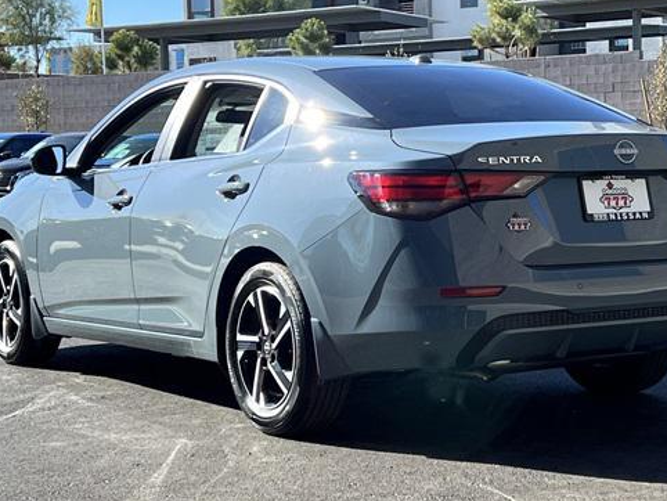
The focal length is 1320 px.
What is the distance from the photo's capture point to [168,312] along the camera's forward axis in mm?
6182

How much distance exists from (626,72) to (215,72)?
24464 mm

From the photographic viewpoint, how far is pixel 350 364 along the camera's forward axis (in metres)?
5.09

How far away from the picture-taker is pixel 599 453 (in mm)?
5193

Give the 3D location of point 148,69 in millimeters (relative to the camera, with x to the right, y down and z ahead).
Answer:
(-6189, -6053, 44260)

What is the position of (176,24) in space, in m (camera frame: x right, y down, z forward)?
(-5.33, -7.68, 44.77)

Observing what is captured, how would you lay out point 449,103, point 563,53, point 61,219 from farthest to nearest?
point 563,53
point 61,219
point 449,103

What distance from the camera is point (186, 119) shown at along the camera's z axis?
21.0ft

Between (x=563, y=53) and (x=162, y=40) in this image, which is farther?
(x=563, y=53)

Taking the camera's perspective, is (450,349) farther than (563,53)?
No

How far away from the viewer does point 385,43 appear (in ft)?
173

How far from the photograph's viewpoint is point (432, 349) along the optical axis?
4908 mm

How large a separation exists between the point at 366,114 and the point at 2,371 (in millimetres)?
3047

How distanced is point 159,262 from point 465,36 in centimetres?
4996

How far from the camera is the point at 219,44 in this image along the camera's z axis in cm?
6503

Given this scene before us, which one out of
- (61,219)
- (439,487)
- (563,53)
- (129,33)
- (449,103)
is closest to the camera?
(439,487)

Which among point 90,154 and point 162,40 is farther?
point 162,40

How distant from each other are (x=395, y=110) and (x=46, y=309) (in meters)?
2.66

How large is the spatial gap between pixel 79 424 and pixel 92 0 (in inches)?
1837

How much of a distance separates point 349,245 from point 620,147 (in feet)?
3.73

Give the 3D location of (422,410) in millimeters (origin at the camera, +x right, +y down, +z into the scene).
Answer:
(412, 737, 6081)

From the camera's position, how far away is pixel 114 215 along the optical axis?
658cm

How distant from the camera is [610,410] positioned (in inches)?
237
